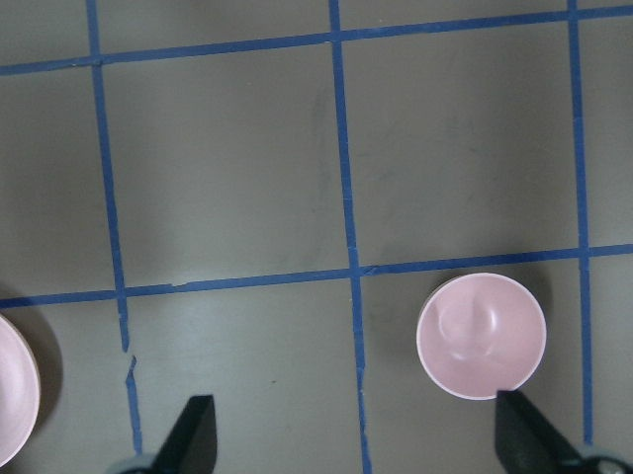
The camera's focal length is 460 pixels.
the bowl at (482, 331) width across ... 4.7 inches.
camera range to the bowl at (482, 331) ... 18.7 inches.
